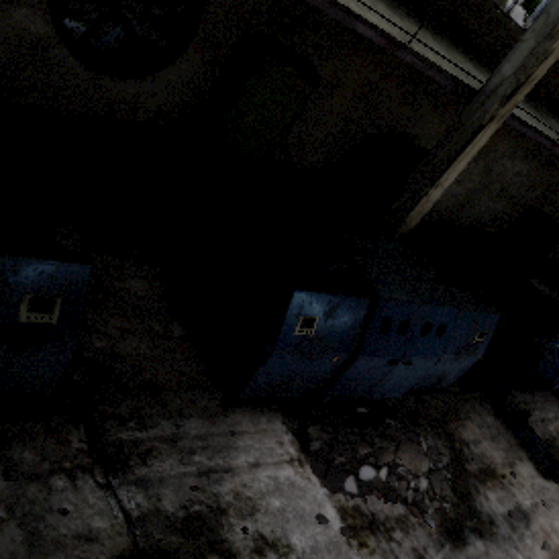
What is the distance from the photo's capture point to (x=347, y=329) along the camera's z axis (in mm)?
8688

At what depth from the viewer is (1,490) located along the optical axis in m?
5.92

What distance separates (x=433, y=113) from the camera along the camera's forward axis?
1503cm

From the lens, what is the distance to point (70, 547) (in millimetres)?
5805

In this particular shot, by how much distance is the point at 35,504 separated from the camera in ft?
19.6

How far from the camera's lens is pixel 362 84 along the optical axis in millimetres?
13527

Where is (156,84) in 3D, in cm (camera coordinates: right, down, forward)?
(-189, -299, 1161)

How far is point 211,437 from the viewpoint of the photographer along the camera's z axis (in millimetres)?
7761

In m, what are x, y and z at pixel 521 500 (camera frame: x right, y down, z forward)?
(4.23, 3.86, 10.50)

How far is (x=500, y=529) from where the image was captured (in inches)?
376

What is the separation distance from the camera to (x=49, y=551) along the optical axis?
224 inches

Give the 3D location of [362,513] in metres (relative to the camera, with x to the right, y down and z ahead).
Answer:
(1.09, 3.09, 8.14)
